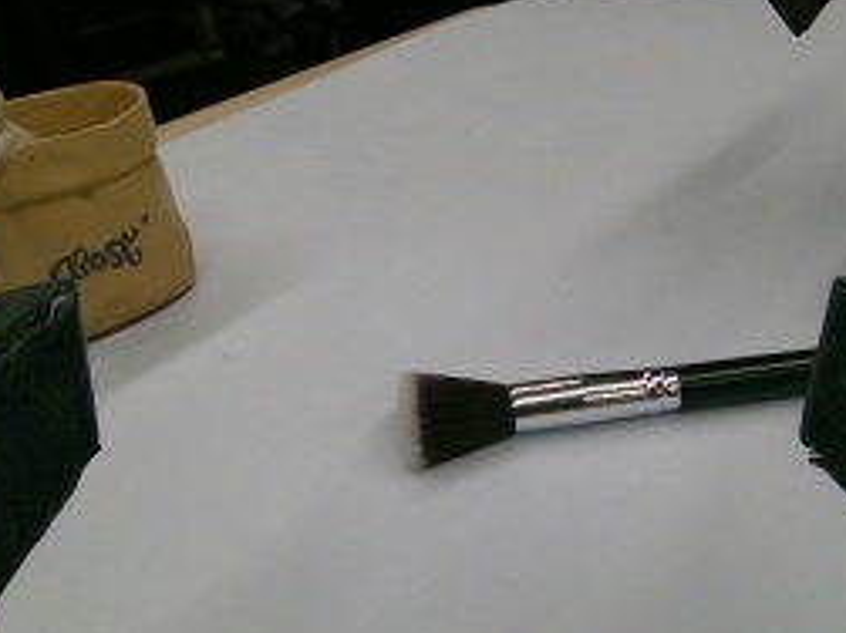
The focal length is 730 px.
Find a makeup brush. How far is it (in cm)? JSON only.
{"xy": [470, 412], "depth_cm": 20.2}
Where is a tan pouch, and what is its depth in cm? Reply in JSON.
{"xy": [69, 213], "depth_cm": 25.0}
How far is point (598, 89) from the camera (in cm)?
44.7
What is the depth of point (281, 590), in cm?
17.5
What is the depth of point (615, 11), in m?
0.607
